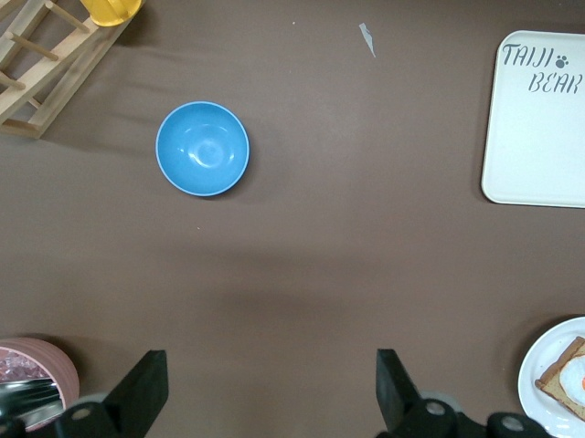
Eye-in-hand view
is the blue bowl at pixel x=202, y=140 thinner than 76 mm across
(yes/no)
no

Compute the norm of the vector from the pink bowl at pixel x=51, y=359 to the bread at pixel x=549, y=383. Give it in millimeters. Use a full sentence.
The 3D distance between the pink bowl at pixel x=51, y=359 and the bread at pixel x=549, y=383 comes to 784 mm.

